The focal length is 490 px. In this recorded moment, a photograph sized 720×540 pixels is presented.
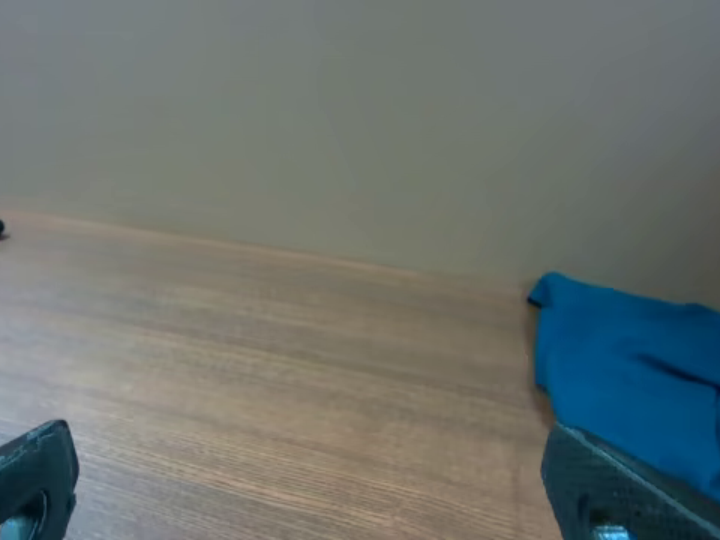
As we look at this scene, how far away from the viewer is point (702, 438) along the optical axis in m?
0.357

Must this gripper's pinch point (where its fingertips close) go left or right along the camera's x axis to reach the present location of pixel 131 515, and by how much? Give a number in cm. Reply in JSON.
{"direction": "left", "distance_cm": 12.8}

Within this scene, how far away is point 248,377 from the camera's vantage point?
0.403 meters

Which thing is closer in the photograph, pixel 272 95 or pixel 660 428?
pixel 660 428

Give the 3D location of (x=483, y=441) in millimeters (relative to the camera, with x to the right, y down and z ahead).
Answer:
(91, 127, 368)

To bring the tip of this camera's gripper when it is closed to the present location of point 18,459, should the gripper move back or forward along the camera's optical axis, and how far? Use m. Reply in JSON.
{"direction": "back", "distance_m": 0.023}

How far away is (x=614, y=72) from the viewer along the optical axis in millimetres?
502

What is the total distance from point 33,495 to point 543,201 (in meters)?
0.573

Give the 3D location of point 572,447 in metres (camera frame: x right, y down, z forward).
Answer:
(0.038, 0.032, 0.090)

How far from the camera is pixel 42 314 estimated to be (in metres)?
0.454

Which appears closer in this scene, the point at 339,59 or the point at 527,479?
the point at 527,479

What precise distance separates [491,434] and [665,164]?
1.181 feet

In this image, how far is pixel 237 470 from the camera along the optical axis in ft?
1.036

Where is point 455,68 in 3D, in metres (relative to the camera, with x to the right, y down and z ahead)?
(0.100, -0.214, 0.522)

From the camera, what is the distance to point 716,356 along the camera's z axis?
45.7 centimetres

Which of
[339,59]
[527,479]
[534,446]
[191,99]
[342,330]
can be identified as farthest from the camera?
[191,99]

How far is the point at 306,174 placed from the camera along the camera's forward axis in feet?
1.975

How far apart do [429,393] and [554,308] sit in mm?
190

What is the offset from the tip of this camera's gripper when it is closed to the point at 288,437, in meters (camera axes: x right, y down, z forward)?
(-0.044, 0.086, 0.254)

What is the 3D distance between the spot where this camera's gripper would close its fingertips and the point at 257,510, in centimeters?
23.3

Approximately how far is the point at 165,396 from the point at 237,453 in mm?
85

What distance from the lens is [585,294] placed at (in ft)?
1.767

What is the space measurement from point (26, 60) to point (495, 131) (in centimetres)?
59.4

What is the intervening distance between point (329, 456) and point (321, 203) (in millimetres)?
353

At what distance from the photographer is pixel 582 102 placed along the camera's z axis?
519 mm

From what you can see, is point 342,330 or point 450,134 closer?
point 342,330

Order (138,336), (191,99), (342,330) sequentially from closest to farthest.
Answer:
(138,336)
(342,330)
(191,99)
